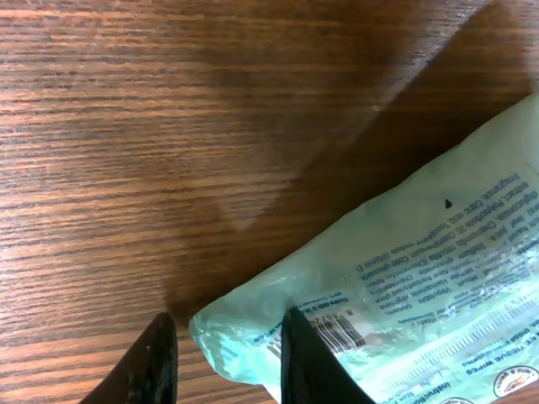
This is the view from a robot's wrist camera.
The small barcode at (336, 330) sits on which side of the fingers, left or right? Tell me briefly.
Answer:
To bring the tool in line with the small barcode at (336, 330), nudge it right.
